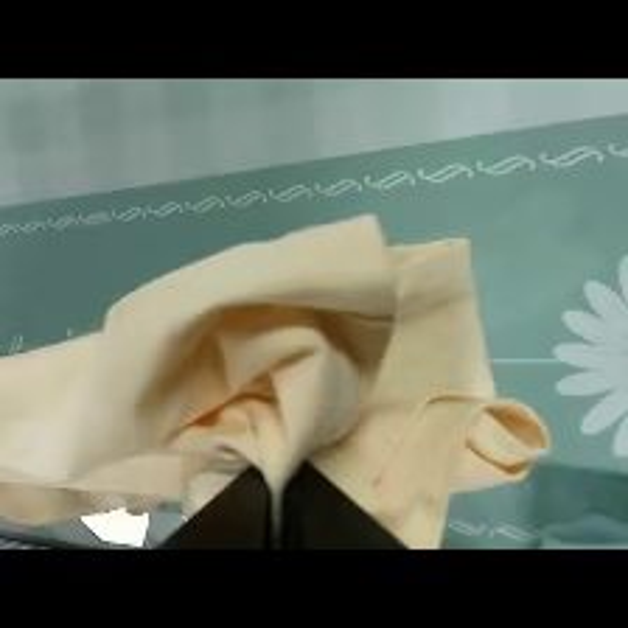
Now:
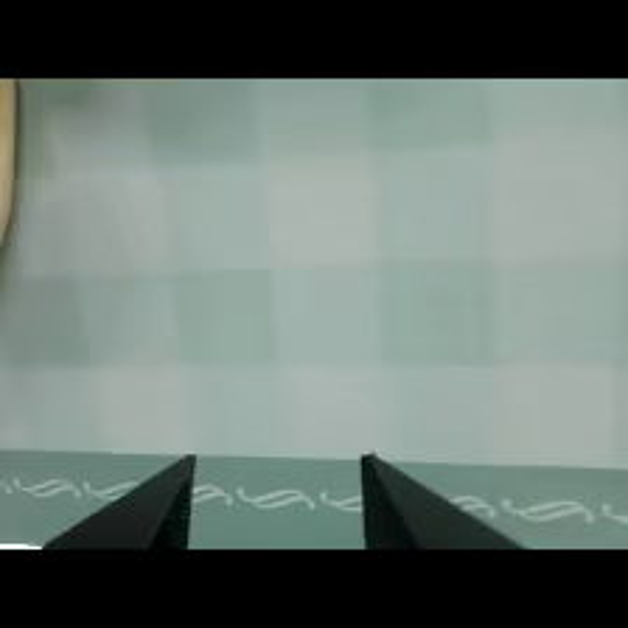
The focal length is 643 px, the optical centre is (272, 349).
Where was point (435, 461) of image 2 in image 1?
out of view
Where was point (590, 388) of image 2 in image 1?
out of view
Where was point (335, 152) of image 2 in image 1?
out of view
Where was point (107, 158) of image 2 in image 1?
out of view
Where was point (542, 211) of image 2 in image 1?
out of view
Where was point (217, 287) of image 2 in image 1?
out of view
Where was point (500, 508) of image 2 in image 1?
out of view
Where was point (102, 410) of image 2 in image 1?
[437, 104]
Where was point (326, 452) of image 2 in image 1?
out of view
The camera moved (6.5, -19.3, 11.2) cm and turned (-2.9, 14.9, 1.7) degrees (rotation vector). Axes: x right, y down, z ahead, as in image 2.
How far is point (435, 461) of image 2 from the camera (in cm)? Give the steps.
Same point in image 1: out of view, so can't triangulate
Estimated depth ≈ 25.0 cm
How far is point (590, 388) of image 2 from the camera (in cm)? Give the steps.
Same point in image 1: out of view, so can't triangulate
Estimated depth ≈ 23.1 cm
